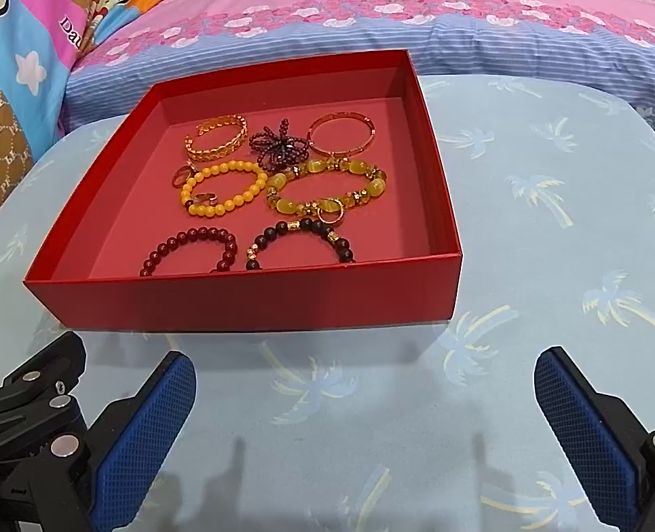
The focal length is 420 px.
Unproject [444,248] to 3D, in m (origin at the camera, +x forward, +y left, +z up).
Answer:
(0.204, -0.058, 0.009)

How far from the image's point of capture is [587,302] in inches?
7.76

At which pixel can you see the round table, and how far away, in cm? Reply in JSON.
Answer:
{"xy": [601, 258], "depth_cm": 21.3}

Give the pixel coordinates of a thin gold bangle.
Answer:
(342,132)

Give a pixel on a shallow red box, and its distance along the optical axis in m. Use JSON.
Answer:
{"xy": [242, 305], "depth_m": 0.198}

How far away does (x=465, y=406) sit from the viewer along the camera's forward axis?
0.178 m

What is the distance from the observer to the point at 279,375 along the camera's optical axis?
0.203 m

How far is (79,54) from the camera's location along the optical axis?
19.55 inches

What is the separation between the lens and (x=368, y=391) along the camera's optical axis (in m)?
0.191

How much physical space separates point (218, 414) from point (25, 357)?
0.518 feet

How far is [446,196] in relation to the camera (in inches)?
7.68

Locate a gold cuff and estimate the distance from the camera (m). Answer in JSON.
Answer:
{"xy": [214, 138], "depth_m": 0.355}

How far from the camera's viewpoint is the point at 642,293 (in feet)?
0.631

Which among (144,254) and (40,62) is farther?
(40,62)

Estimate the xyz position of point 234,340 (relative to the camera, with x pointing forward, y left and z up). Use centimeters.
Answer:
(21.9, 5.0, -4.0)

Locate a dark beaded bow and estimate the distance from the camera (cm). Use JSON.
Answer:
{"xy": [281, 146], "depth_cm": 31.7}

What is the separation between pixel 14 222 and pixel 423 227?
38.2cm

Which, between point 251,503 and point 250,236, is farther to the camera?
point 250,236

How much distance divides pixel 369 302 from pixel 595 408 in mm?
127

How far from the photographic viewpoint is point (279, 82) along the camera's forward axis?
0.352 metres

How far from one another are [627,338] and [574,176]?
0.437 ft

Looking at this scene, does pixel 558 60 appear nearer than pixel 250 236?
No
